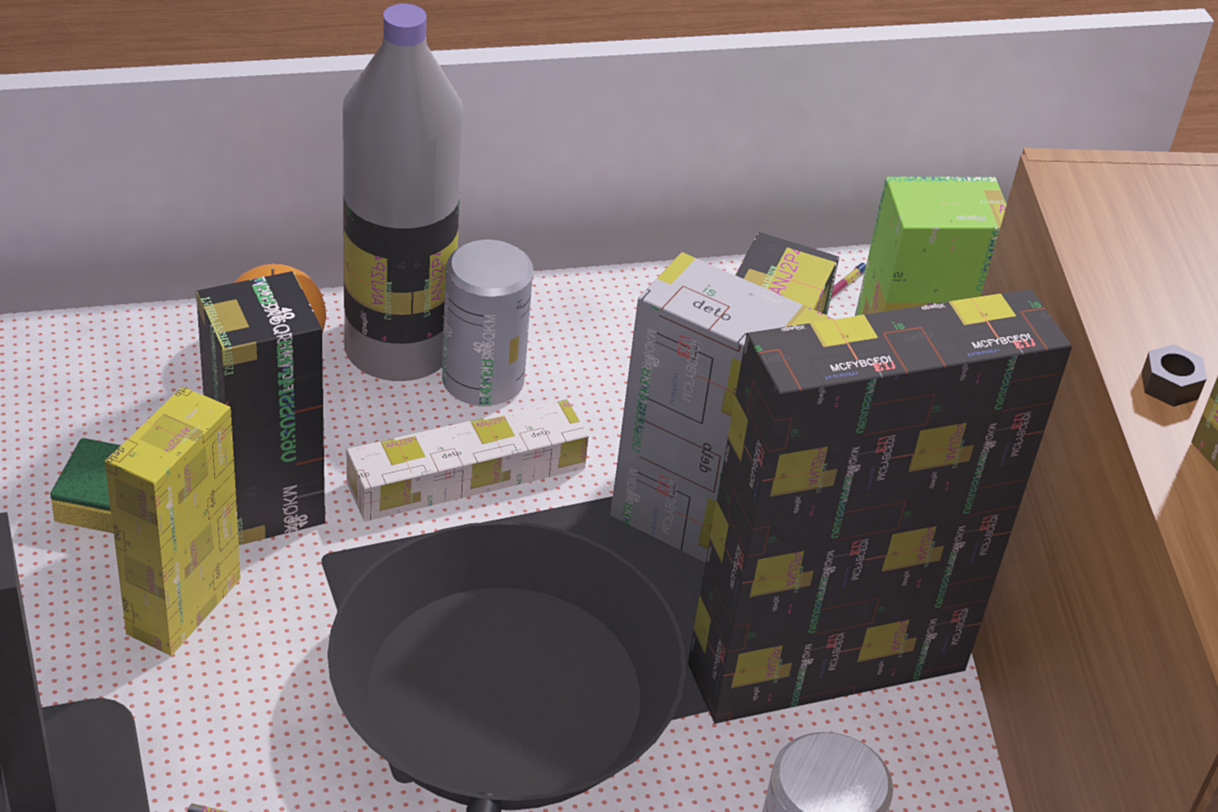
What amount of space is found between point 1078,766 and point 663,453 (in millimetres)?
376

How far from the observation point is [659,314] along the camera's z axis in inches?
53.08

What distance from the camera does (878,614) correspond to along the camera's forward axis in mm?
1335

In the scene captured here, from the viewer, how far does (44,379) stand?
1552 millimetres

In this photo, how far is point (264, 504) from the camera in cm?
142.6

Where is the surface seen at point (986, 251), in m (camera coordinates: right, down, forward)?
(0.293, -0.120, 1.547)

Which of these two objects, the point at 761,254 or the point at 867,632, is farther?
the point at 761,254

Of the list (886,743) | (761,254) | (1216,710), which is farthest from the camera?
(761,254)

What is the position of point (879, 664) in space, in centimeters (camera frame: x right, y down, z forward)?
(18.7, 17.8, 137.6)

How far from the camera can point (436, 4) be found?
10.194 ft

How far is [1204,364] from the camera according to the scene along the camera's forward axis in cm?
116.6

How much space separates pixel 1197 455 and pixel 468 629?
525 millimetres

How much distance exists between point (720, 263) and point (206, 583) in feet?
1.877

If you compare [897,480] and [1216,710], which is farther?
[897,480]

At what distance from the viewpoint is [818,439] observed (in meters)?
1.190

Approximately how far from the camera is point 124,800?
1267 mm

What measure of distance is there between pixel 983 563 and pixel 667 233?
552 mm
